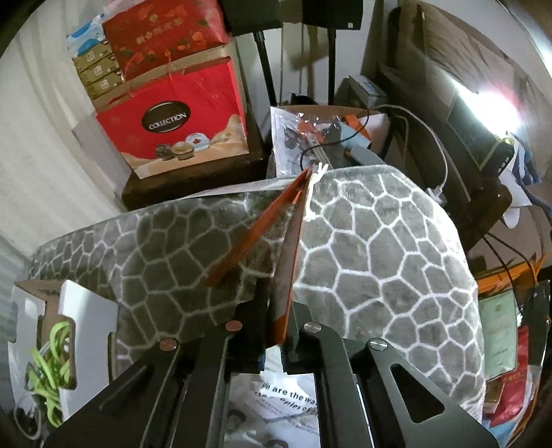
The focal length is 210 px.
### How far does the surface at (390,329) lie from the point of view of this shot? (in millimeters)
122 millimeters

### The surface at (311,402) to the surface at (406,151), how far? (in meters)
0.563 meters

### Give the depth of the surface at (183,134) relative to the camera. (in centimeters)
42.8 centimeters

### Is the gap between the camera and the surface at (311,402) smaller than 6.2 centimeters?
No

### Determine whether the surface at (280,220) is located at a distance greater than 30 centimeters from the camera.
No

